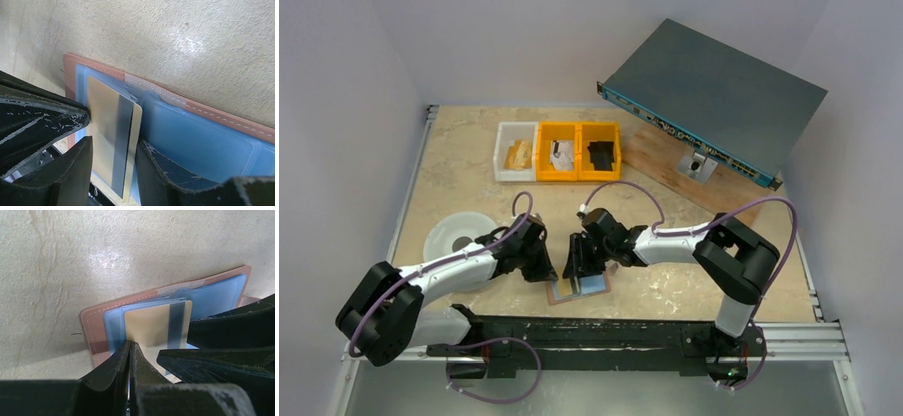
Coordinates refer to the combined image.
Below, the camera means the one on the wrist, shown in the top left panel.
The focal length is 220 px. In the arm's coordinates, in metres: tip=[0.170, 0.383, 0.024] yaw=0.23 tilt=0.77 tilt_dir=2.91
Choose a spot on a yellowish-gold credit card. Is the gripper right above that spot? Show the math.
Yellowish-gold credit card: at (107, 116)
Where the gripper would land: (117, 139)
Gap right in the picture ≈ -0.010 m
Gap up in the picture ≈ 0.014 m
Picture right, in the arm's axes = (cos(yaw), sin(yaw)) = (cos(0.23), sin(0.23)) = (0.974, 0.228)
Picture up, in the arm's axes = (-sin(yaw), cos(yaw)) = (-0.228, 0.974)
Move = gap right × picture right + gap up × picture up = -0.010 × (0.974, 0.228) + 0.014 × (-0.228, 0.974) = (-0.013, 0.011) m
New position = tip + move = (0.170, 0.383) + (-0.013, 0.011) = (0.157, 0.394) m
Length of the move = √((-0.013)² + 0.011²) = 0.017 m
Lined up (within 0.02 m)? 0.017 < 0.02, so yes
